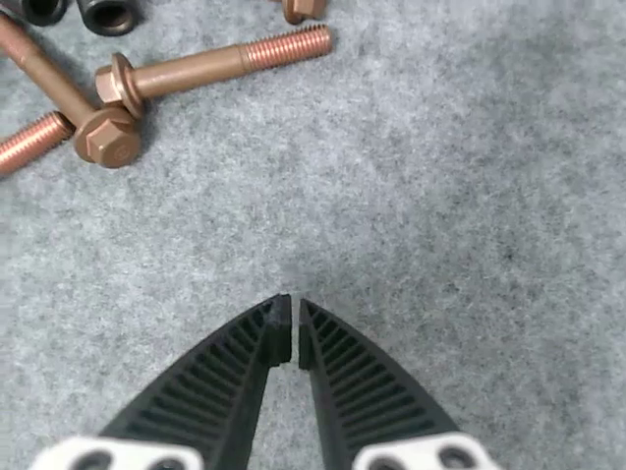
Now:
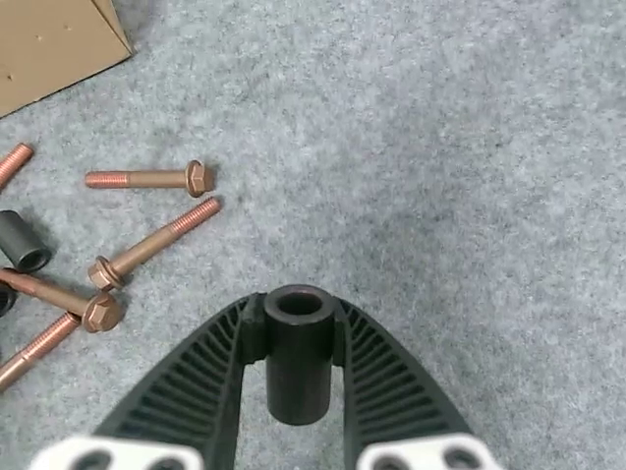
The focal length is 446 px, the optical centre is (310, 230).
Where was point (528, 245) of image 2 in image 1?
out of view
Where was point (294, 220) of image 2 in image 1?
[440, 112]
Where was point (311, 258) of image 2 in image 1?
[450, 181]
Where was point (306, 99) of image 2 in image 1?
out of view
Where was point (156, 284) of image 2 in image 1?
[196, 147]
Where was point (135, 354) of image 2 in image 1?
[139, 243]
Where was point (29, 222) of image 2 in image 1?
out of view
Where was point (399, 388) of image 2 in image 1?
on the gripper
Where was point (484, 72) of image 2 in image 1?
out of view
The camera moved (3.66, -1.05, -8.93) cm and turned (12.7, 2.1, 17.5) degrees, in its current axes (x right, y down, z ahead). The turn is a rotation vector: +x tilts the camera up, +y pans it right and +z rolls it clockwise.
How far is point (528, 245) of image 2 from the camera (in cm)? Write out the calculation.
Same point in image 1: out of view, so can't triangulate
Depth ≈ 22.4 cm
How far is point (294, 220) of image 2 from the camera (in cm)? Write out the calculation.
Same point in image 1: (440, 112)
Lens distortion: small
Without the rotation = (440, 112) rotated by (-12.7, -2.1, -17.5) degrees = (393, 183)
Parallax in x = 393 - 294 = 99 px
Pixels from centre = 393 - 310 = 83 px
Depth = (focal length × move right - pixels from centre × move ahead) / parallax = (446 × 3.66 - 83 × (-8.93)) / 99 = (1632.36 - (-741.19)) / 99 = 2373.55 / 99 = 24.0 cm
